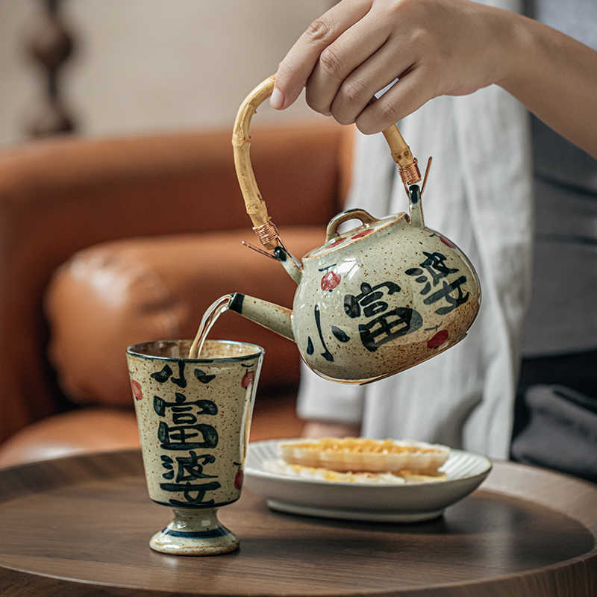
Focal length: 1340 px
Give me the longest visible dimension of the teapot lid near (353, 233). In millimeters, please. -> 67 millimeters
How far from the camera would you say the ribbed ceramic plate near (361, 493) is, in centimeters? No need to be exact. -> 89 centimeters
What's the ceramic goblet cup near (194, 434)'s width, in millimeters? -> 66 millimeters
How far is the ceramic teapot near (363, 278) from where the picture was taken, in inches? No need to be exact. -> 31 inches
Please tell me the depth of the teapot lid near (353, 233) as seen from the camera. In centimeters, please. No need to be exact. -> 81 centimeters
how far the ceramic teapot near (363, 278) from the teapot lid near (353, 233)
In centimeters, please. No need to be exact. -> 5 centimeters
